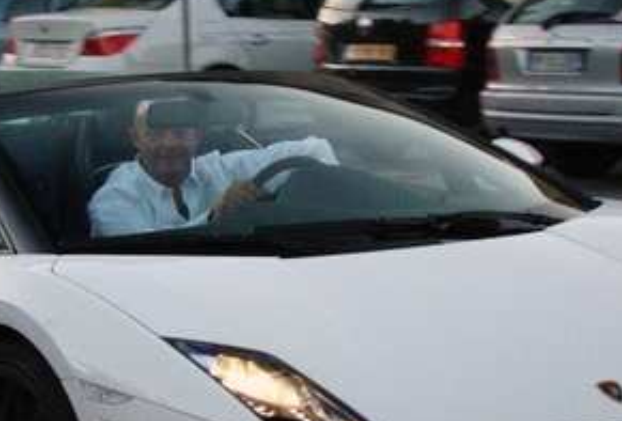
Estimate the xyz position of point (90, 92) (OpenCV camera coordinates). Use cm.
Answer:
(-56, -30, 494)

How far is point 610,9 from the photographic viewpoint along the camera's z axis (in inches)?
513

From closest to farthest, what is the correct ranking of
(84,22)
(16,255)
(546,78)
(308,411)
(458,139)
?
1. (308,411)
2. (16,255)
3. (458,139)
4. (546,78)
5. (84,22)

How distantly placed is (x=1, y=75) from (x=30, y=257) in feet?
38.3

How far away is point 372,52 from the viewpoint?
14.6 m

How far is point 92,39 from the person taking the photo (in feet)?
50.6

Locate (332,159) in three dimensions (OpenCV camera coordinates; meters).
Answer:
(0.05, -0.13, 4.81)

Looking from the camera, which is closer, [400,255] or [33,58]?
[400,255]

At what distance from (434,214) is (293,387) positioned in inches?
40.3

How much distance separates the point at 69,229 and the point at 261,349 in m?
0.83

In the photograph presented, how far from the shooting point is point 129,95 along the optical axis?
494cm

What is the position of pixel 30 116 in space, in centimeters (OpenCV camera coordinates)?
(-68, -23, 475)

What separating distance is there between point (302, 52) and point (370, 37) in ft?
6.47

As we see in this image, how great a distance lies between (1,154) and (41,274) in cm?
56

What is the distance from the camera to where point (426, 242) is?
4.31 meters

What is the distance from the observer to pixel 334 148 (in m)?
4.88

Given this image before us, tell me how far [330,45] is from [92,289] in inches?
442

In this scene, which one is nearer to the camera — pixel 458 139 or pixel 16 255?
pixel 16 255

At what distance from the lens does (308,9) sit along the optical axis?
16830 millimetres

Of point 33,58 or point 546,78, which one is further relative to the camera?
point 33,58

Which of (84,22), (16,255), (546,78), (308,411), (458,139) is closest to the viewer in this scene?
(308,411)

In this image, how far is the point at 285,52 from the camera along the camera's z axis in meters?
16.5

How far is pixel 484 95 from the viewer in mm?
13618
